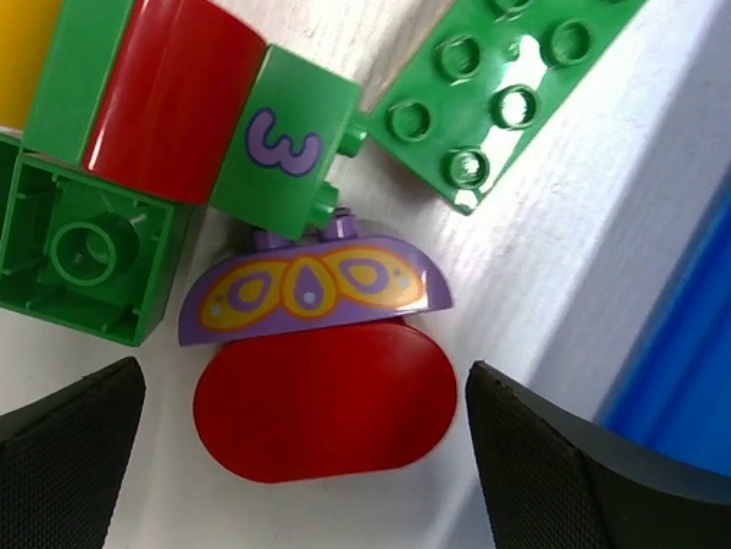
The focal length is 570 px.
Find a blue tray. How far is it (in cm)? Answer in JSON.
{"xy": [701, 395], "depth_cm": 13.9}
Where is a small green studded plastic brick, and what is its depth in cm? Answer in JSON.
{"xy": [89, 254], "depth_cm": 12.3}
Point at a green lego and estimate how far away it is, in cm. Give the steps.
Location: (534, 19)
Endpoints: (455, 1), (567, 94)
Size in pixels = √((567 − 455)² + (94 − 1)²) = 146 px
Real size ≈ 3.1 cm
Depth = focal length × real size ÷ size in pixels = 570 × 3.1 ÷ 146 = 12.1 cm
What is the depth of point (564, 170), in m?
0.151
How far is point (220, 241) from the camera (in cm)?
15.4
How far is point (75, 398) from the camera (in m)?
0.113
